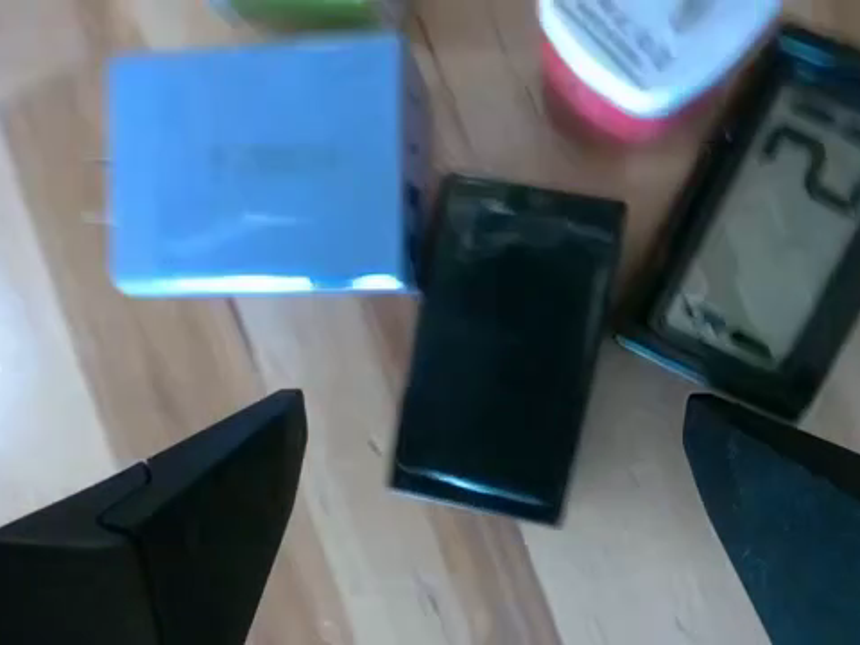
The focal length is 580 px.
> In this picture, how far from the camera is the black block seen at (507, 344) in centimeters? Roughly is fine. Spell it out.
eleven centimetres
